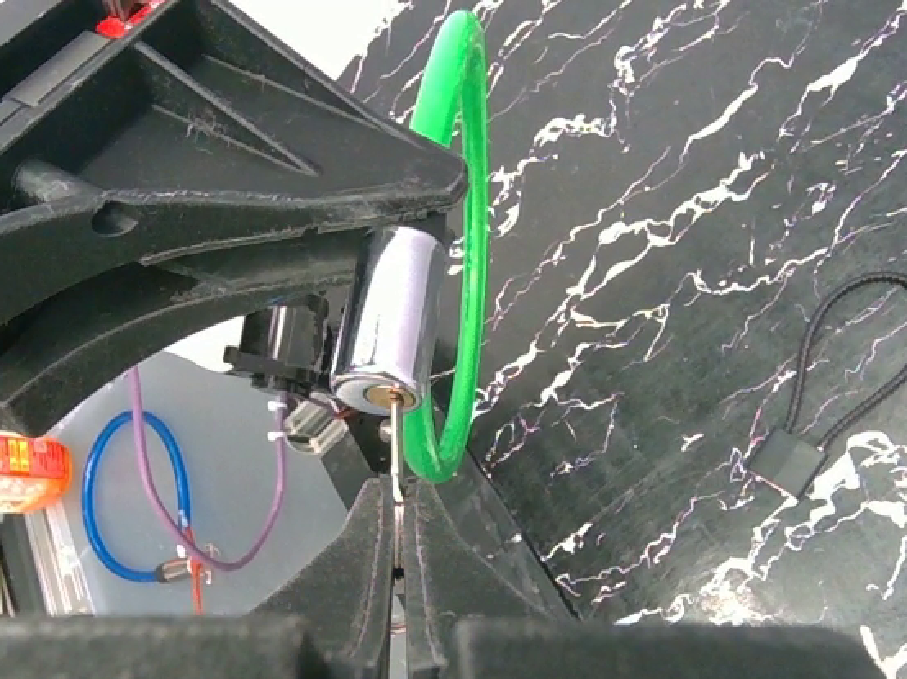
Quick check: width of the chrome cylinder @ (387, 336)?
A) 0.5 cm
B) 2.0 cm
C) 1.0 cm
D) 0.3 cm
B
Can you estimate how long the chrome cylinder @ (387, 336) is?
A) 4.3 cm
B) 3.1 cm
A
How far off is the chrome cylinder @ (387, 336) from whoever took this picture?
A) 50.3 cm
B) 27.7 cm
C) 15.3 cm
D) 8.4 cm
C
